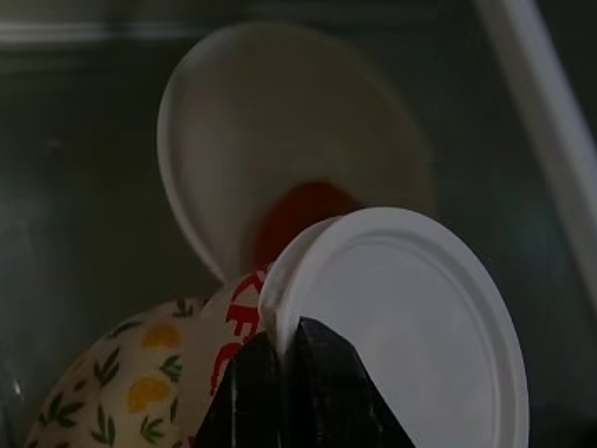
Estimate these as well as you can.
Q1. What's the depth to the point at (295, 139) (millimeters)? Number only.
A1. 350

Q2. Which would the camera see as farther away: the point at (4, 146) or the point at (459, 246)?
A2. point at (4, 146)

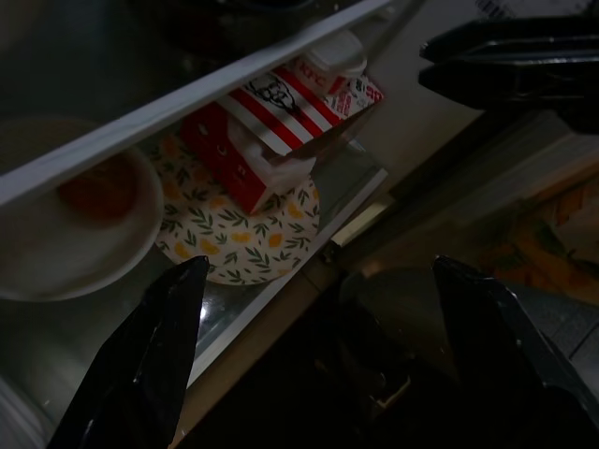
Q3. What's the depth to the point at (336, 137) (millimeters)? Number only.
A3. 378

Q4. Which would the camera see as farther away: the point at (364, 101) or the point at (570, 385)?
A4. point at (364, 101)

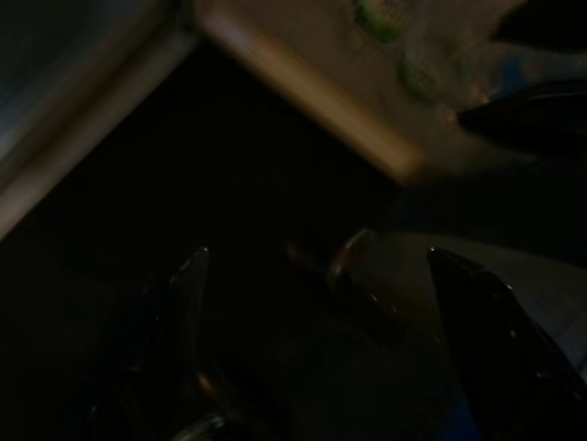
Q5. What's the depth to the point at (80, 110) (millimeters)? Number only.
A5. 607

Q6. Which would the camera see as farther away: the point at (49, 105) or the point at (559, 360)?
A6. point at (49, 105)

